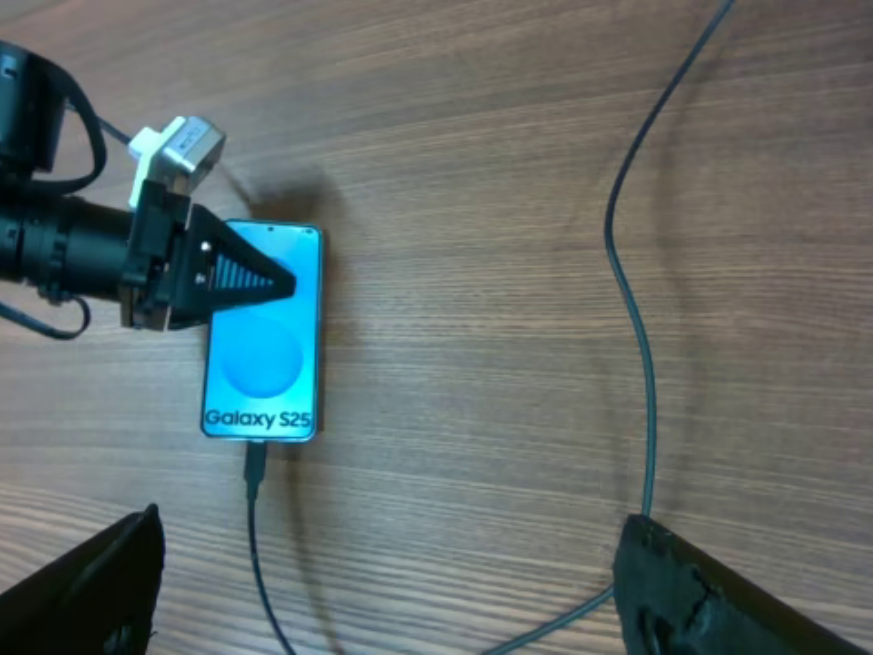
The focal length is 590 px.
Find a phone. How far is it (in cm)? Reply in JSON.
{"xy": [259, 406], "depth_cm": 36.3}
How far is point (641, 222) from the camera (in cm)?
32.5
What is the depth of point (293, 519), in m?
0.362
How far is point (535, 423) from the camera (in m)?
0.320
